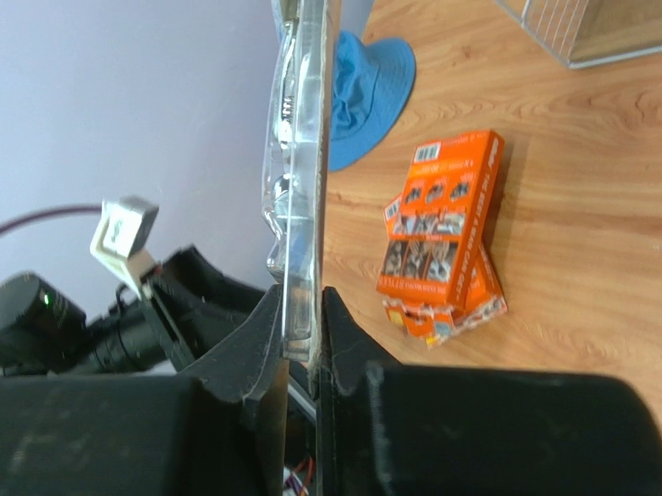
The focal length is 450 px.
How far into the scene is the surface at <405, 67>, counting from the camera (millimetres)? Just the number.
649
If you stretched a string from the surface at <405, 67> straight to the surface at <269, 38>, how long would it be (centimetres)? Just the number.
27.7
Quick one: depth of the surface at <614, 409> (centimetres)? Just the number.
3.4
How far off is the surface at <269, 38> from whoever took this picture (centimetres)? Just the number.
78.1
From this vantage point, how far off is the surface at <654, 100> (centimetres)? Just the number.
36.6
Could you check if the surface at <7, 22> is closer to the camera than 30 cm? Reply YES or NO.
NO
